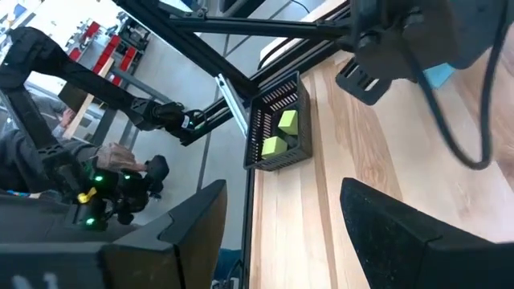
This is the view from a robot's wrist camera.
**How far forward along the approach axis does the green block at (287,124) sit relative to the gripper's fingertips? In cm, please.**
31.4

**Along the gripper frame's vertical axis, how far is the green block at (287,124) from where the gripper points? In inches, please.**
2.4 down

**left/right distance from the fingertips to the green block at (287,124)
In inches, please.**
1.3 to the right

